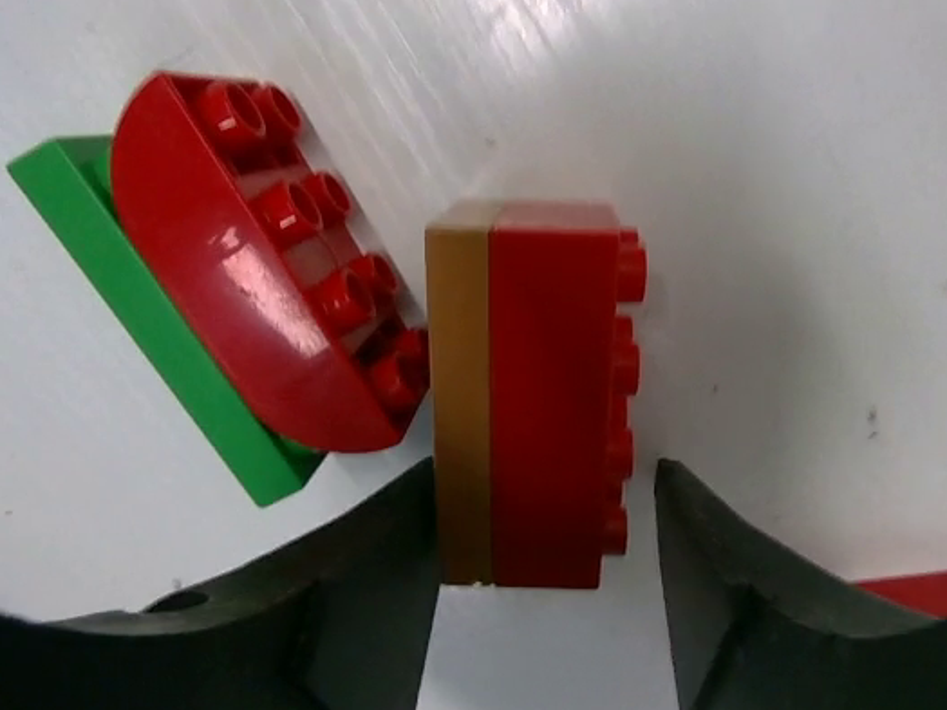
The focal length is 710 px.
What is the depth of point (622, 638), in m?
0.168
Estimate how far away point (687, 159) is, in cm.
12.8
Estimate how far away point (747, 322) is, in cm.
13.9
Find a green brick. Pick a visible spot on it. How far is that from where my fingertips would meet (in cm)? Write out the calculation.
Where the fingertips would meet: at (550, 474), depth ≈ 14.9 cm
Green brick: at (62, 176), depth ≈ 10.0 cm
Forward = object depth − fingertip depth = 10.0 − 14.9 = -4.9 cm
Right of the fingertips ≈ -6.7 cm
Down from the fingertips ≈ -4.9 cm
Total distance = √(forward² + right² + down²) = √((-4.9)² + (-6.7)² + (-4.9)²) = 9.6 cm
